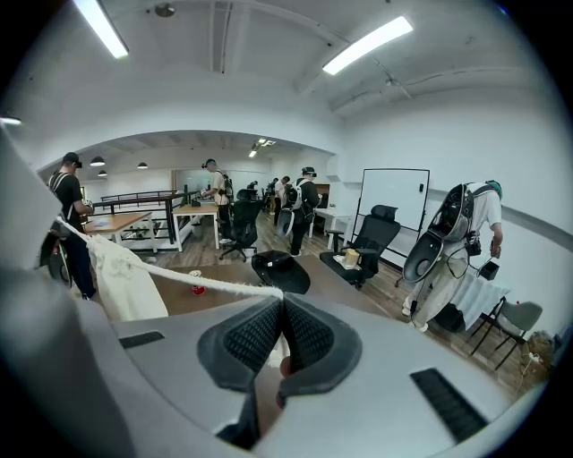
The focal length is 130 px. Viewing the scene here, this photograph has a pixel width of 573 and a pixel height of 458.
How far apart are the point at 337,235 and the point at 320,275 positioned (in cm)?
105.2

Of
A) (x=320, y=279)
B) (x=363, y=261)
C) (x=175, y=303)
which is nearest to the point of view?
(x=175, y=303)

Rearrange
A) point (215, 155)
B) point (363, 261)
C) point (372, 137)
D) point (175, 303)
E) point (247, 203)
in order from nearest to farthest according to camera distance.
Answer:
point (175, 303) < point (363, 261) < point (247, 203) < point (372, 137) < point (215, 155)

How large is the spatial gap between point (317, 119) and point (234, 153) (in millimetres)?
3850

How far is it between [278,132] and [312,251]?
2.40 m

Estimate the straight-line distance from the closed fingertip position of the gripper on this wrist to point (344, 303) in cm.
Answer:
50.7

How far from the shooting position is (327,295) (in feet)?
1.70

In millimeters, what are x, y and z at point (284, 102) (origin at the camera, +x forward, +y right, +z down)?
(2103, -17, -2458)

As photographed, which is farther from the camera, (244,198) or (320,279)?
(244,198)

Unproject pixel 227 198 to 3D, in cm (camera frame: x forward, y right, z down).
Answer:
(241.8, -108.6, -54.3)

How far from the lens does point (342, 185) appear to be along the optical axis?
3.03 metres

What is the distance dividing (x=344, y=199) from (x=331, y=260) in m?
2.13

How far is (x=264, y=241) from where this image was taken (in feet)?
9.67

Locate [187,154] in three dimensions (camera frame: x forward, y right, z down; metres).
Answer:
(4.308, -3.890, -2.894)

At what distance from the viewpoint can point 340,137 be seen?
9.096 ft

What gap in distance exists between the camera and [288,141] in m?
2.41

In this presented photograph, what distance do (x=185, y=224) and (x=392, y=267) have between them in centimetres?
485.0

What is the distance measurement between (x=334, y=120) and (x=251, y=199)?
2789mm

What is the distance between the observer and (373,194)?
2.16m

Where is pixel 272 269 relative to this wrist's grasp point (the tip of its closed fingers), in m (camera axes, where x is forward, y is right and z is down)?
(0.512, -0.052, 0.151)

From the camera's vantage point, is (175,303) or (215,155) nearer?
(175,303)

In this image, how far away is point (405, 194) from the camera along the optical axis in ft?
5.39

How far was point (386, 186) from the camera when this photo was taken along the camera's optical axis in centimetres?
192.5

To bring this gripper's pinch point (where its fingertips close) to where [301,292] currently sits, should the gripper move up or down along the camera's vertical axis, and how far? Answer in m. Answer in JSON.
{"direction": "down", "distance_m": 0.203}

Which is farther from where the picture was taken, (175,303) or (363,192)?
(363,192)

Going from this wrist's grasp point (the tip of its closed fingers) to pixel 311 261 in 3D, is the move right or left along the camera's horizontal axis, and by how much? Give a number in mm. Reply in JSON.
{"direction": "right", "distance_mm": 165}

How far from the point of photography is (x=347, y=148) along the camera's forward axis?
271.1cm
